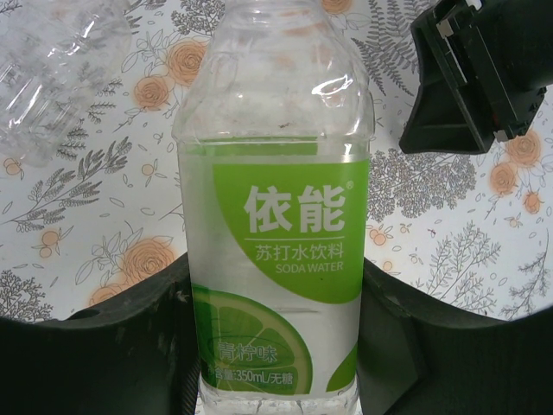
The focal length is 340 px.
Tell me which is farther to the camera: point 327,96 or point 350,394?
point 350,394

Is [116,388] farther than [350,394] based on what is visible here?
No

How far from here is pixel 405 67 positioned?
31.8 cm

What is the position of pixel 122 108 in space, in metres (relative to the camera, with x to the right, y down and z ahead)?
(-0.123, -0.081, 0.275)

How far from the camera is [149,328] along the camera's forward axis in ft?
0.248

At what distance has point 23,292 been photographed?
253mm

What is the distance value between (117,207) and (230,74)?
0.214m

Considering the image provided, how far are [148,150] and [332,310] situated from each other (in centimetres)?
22.9

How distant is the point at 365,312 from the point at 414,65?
0.298m

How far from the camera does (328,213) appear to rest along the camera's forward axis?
0.087 meters

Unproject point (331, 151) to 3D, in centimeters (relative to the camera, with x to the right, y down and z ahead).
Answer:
(1.4, -1.4, 8.3)

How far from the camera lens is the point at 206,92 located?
0.090 metres

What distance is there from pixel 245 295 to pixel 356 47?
29.2 cm

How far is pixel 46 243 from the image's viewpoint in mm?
258

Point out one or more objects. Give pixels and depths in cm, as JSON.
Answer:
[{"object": "green-labelled bottle", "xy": [276, 259], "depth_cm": 8.9}]

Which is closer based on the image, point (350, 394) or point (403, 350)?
point (403, 350)

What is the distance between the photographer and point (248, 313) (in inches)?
3.70

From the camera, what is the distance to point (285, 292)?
92mm
